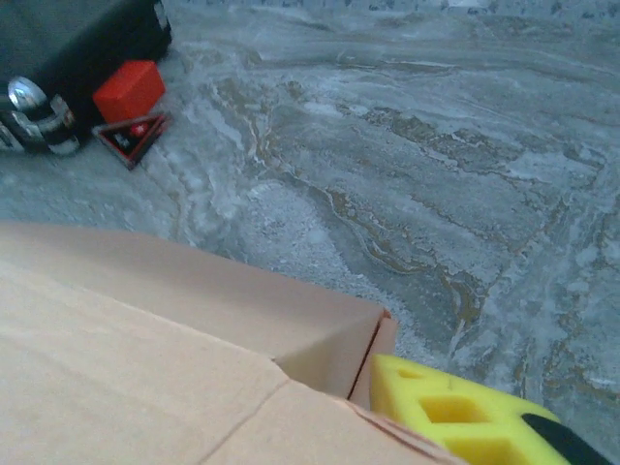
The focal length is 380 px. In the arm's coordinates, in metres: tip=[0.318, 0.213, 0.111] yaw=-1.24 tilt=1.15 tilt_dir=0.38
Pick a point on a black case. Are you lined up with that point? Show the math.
Black case: pixel (58, 49)
Going straight down, the gripper lands at: (341, 453)
Gap right in the image ≈ -0.200 m
Gap up in the image ≈ 0.267 m
Image right, in the arm's axes = (cos(yaw), sin(yaw)) = (cos(-1.24), sin(-1.24)) = (0.325, -0.946)
Image up, in the arm's axes = (-sin(yaw), cos(yaw)) = (0.946, 0.325)
Move = gap right × image right + gap up × image up = -0.200 × (0.325, -0.946) + 0.267 × (0.946, 0.325) = (0.188, 0.276) m
New position = tip + move = (0.318, 0.213) + (0.188, 0.276) = (0.506, 0.489) m
Length of the move = √(0.188² + 0.276²) = 0.334 m
Lined up (within 0.02 m)? 0.334 ≥ 0.02, so no
